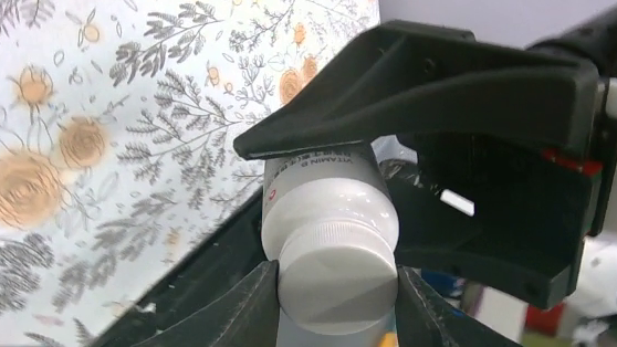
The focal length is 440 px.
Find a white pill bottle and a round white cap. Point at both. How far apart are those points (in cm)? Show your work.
White pill bottle: pixel (330, 216), depth ≈ 14.2 cm
Round white cap: pixel (336, 290), depth ≈ 13.5 cm
Difference in the image plane ≈ 2.3 cm
Depth difference = 14.2 - 13.5 = 0.7 cm
Total distance = √(difference in the image plane² + depth difference²) = √(2.3² + 0.7²) = 2.4 cm
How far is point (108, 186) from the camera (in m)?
0.275
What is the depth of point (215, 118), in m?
0.347
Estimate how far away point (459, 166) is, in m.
0.189
